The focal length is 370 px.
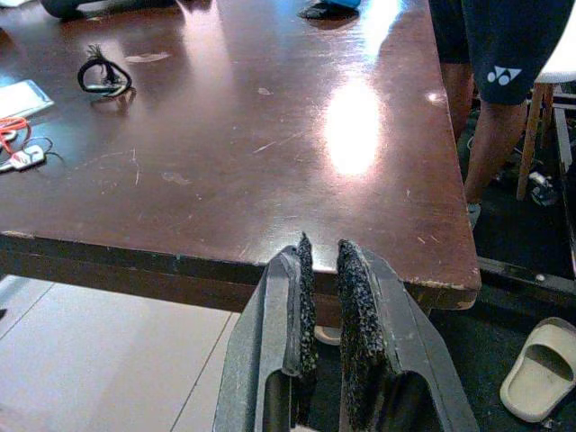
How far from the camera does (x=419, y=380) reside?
0.066 metres

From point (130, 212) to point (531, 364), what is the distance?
899mm

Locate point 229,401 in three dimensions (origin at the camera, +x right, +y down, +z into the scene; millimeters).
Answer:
(-10, 34, 64)

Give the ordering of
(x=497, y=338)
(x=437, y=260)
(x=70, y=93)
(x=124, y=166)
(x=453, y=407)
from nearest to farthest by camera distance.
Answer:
(x=453, y=407) → (x=437, y=260) → (x=124, y=166) → (x=70, y=93) → (x=497, y=338)

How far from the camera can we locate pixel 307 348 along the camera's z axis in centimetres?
7.3

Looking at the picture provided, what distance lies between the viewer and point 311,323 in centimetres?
7.9

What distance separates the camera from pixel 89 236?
0.188 m

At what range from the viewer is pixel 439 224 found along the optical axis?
17.2cm

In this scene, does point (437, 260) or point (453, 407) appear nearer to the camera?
point (453, 407)

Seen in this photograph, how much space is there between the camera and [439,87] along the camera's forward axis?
0.274m

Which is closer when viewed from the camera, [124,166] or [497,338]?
[124,166]

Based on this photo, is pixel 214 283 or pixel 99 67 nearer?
pixel 214 283

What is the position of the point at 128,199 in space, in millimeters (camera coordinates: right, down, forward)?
(-92, -7, 210)

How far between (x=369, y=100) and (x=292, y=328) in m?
0.231

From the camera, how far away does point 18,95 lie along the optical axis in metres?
0.345

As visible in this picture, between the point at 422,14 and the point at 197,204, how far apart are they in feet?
1.300

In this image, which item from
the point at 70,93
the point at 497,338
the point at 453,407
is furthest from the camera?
the point at 497,338

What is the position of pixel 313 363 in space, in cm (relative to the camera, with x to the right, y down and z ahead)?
(0.5, 3.0, 7.2)

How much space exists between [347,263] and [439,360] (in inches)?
1.34

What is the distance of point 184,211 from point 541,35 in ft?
2.420

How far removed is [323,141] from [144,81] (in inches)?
8.28

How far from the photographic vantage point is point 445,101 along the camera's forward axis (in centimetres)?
25.7

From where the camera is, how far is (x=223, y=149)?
0.241 meters
